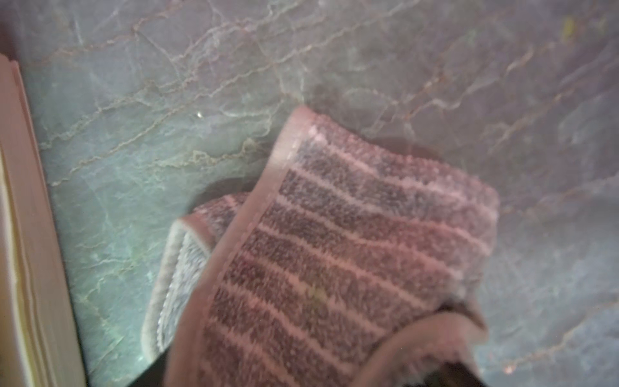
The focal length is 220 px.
Pixel (105, 248) is how far from the camera (cm)? Round it. Leave out the unit.
Answer:
10
How far would I have to move to get from pixel (553, 225) to pixel (203, 51) in a straight line (cm)? Round it. Leave out the unit.
Answer:
17
the depth at pixel (286, 224) (cm)? Round it. Leave out the unit.
Answer:
8
Based on this photo, what's the distance between pixel (105, 248) and pixel (70, 36) (cm)? Round it. Leave out the unit.
Answer:
9
From the camera, how far is pixel (553, 225) (cm)? Round it. Leave out the unit.
Answer:
10
depth of pixel (203, 51)
I need it in cm. Round it. Leave out the unit.
Answer:
10
Tell me the distance between pixel (483, 59) and pixel (286, 224). I need it in cm. Round it. Leave out the unit.
Answer:
11
Checking: how far is pixel (70, 36) from my camera right now (cm)? Round it. Leave out the unit.
Answer:
10
